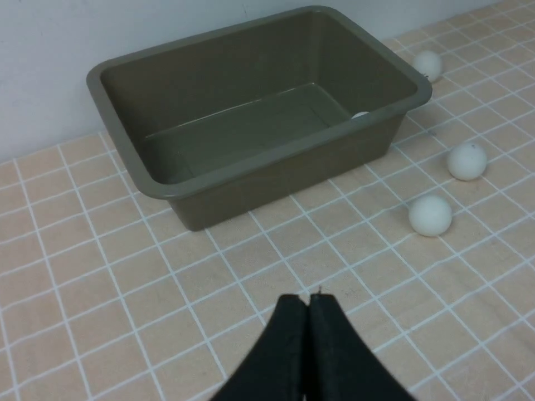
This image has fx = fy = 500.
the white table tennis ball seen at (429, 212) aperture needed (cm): 4.0
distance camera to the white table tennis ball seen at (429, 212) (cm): 47.8
